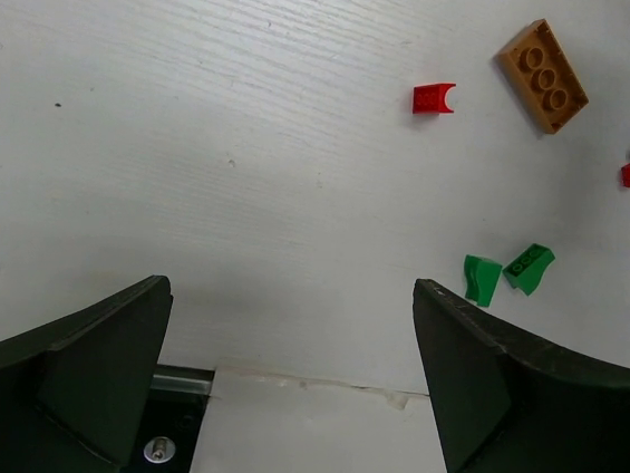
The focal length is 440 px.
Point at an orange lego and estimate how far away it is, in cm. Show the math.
Location: (534, 64)
Opposite edges: (519, 93), (568, 62)
Apparent size = sqrt((568 - 519)^2 + (93 - 62)^2) = 58 px
Physical size ≈ 3.5 cm
Depth = focal length * physical size / apparent size = 440 * 3.5 / 58 = 26.6 cm
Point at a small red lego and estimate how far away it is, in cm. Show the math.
Location: (428, 97)
Opposite edges: (434, 85), (434, 113)
Apparent size = 113 - 85 = 28 px
Physical size ≈ 1.6 cm
Depth = focal length * physical size / apparent size = 440 * 1.6 / 28 = 25.1 cm
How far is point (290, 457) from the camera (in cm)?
31.1
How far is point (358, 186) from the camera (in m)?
0.274
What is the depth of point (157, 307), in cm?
14.0
